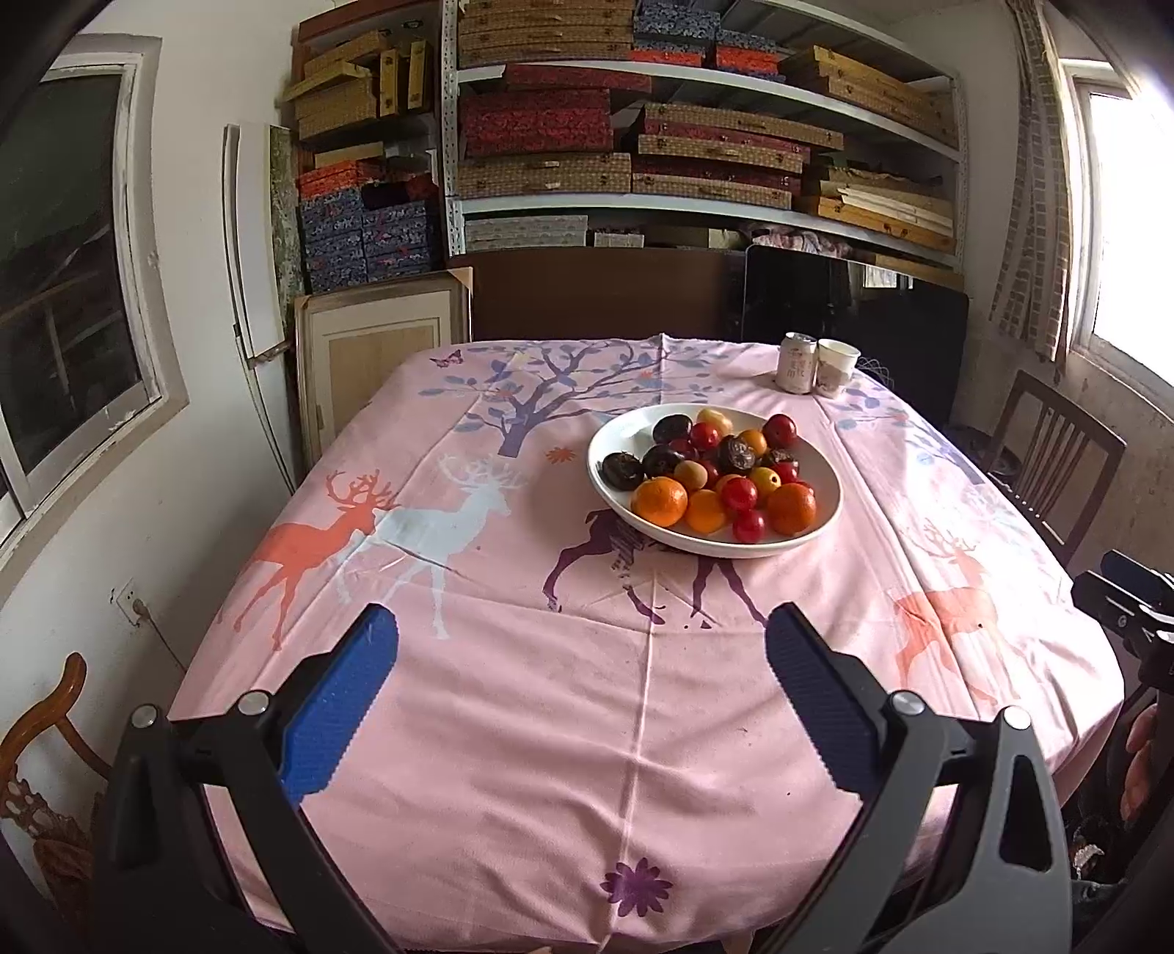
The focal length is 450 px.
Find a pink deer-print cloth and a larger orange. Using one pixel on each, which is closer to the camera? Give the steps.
Pink deer-print cloth: at (580, 759), depth: about 22.0 cm
Larger orange: at (662, 501), depth: about 35.7 cm
Comparison: 22.0 < 35.7
Closer: pink deer-print cloth
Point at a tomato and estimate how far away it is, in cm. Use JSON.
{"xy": [739, 494], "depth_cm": 35.2}
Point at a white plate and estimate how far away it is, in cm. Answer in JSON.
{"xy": [629, 432], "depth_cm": 49.6}
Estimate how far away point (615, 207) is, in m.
1.207
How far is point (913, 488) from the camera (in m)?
0.433
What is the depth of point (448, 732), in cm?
23.3
